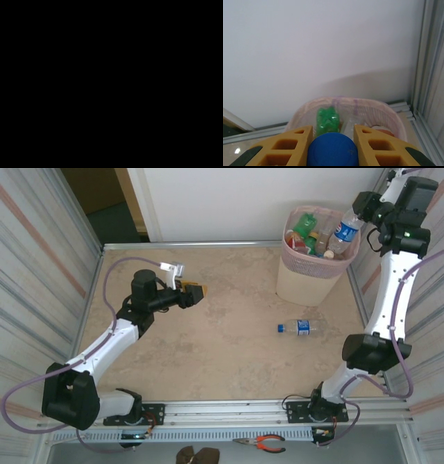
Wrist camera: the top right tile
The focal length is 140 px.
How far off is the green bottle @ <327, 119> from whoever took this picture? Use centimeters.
Approx. 32 centimeters

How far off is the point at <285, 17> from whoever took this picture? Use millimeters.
Approx. 387 millimeters

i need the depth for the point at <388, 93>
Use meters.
Approx. 0.61 meters

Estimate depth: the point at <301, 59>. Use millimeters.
Approx. 489 millimeters

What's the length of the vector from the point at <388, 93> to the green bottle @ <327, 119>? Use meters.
Approx. 0.40 meters

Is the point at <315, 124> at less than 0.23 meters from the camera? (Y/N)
N

